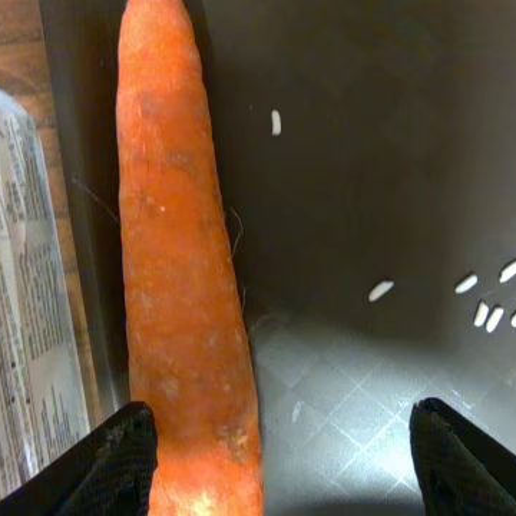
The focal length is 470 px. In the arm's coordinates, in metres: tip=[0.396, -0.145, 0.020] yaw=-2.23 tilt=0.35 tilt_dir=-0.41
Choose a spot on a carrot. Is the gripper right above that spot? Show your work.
Carrot: at (189, 363)
Going straight down, the gripper lands at: (288, 378)
Offset right in the image ≈ -0.019 m
Offset up in the image ≈ 0.011 m
Image right, in the arm's axes = (cos(yaw), sin(yaw)) = (cos(-2.23), sin(-2.23)) = (-0.612, -0.790)
Image up, in the arm's axes = (-sin(yaw), cos(yaw)) = (0.790, -0.612)
Move = offset right * image right + offset up * image up = -0.019 * (-0.612, -0.790) + 0.011 * (0.790, -0.612) = (0.020, 0.008) m
Goal = tip + move = (0.396, -0.145) + (0.020, 0.008) = (0.416, -0.137) m
Length of the move = sqrt(0.020^2 + 0.008^2) = 0.022 m
Lined up (within 0.02 m)? 0.022 >= 0.02, so no
